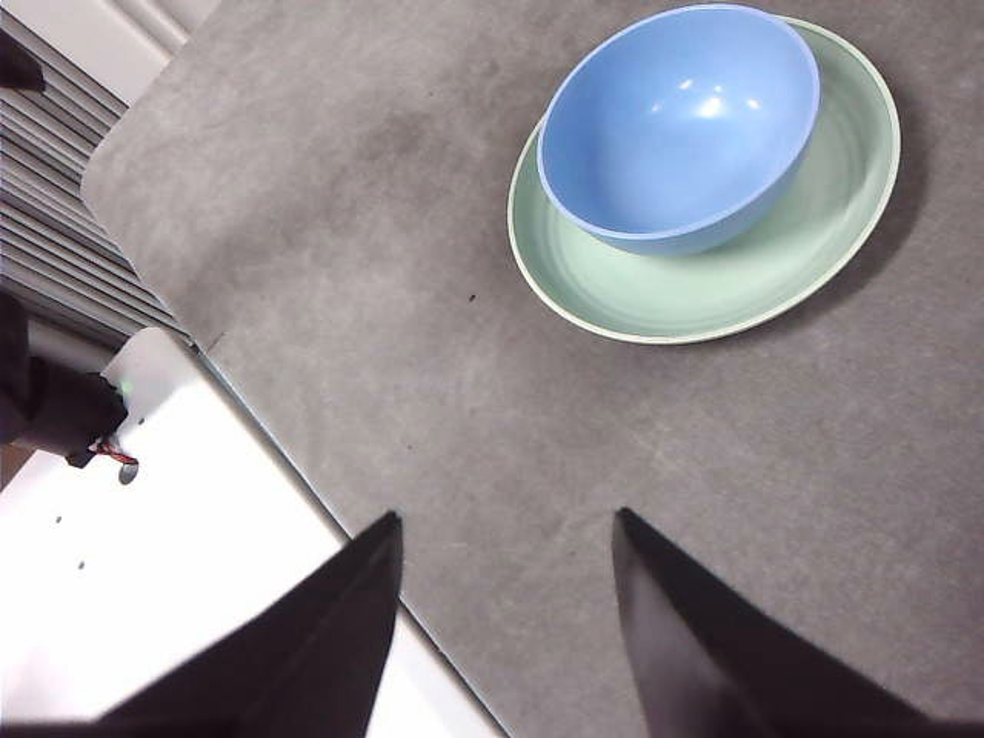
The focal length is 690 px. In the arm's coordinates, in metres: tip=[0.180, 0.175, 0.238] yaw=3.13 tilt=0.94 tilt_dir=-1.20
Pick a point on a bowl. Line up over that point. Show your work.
Bowl: pixel (677, 129)
Going straight down, the gripper lands at: (734, 648)
Error right in the picture ≈ 0.012 m (measured in the arm's xy plane; from this camera angle, the point appears left of the landing spot)
Error up in the picture ≈ 0.270 m
Picture right, in the arm's axes = (cos(yaw), sin(yaw)) = (cos(3.13), sin(3.13)) = (-1.000, 0.012)
Picture up, in the arm's axes = (-sin(yaw), cos(yaw)) = (-0.012, -1.000)
Move = error right × picture right + error up × picture up = 0.012 × (-1.000, 0.012) + 0.270 × (-0.012, -1.000) = (-0.015, -0.270) m
Target = tip + move = (0.180, 0.175) + (-0.015, -0.270) = (0.165, -0.095) m
Length of the move = √((-0.015)² + (-0.270)²) = 0.270 m
Already lined up (within 0.02 m)? 0.270 ≥ 0.02, so no
